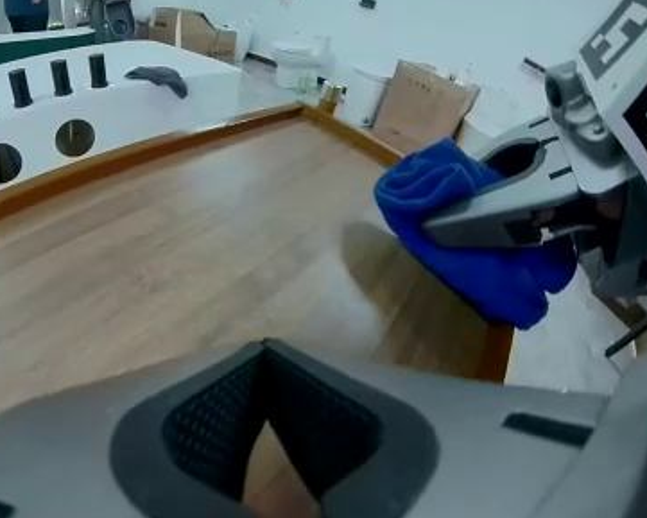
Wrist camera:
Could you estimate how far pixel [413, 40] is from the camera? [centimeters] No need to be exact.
Maybe 227 cm.
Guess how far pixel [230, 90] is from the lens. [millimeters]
Somewhere near 782 mm.
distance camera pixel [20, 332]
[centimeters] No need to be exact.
8 cm or so.
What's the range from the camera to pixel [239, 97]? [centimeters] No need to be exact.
Around 84 cm.
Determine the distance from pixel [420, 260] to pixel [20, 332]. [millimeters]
Just about 256 mm.
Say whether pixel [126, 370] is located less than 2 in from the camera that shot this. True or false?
False.
